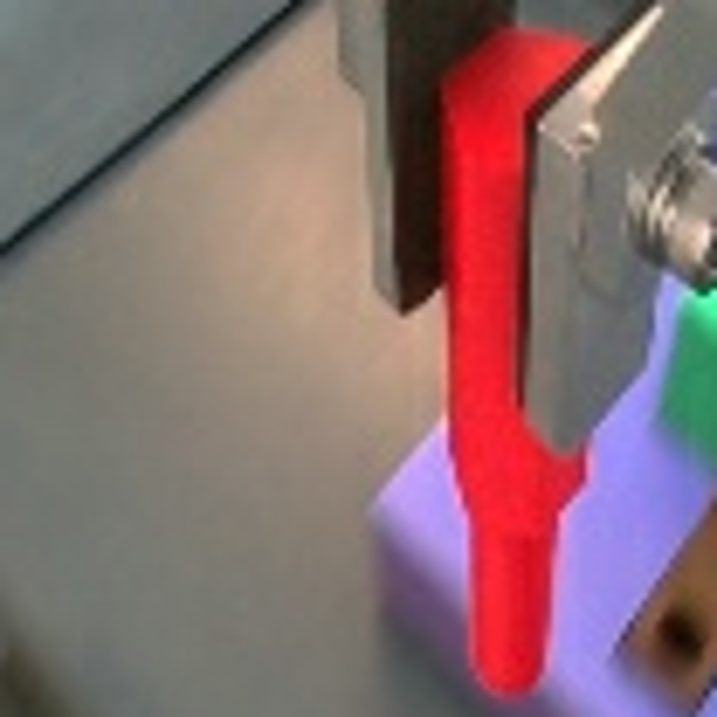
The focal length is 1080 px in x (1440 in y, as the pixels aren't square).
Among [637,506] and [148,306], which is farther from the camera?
[148,306]

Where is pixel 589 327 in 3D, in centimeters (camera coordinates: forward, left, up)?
(13.7, -3.0, 0.3)

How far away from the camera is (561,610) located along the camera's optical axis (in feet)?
1.26

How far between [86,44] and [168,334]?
132 millimetres

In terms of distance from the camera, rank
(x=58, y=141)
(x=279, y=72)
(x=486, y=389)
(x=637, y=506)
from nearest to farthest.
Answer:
(x=486, y=389), (x=637, y=506), (x=58, y=141), (x=279, y=72)

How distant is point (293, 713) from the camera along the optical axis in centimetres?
43.0

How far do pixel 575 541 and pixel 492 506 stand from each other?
23.5cm

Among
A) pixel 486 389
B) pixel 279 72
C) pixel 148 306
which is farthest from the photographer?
pixel 279 72

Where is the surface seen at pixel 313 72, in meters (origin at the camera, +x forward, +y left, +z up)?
(0.611, 0.023, 0.116)

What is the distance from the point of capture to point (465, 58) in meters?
0.15

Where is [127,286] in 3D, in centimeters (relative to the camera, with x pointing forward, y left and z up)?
(54.4, 11.2, 2.5)

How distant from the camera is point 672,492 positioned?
16.02 inches

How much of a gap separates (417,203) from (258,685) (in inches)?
11.90

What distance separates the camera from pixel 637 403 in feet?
1.40

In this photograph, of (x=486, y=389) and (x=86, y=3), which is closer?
(x=486, y=389)

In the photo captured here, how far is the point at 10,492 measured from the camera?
1.604 feet

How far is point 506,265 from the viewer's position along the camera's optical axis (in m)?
0.15

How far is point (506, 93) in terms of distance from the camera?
0.483 ft

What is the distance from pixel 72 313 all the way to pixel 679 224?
1.482ft

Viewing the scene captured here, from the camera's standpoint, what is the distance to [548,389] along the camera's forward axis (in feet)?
0.47

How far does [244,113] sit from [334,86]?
0.163 ft

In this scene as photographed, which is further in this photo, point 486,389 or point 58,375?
point 58,375

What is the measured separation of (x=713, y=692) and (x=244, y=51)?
384 mm
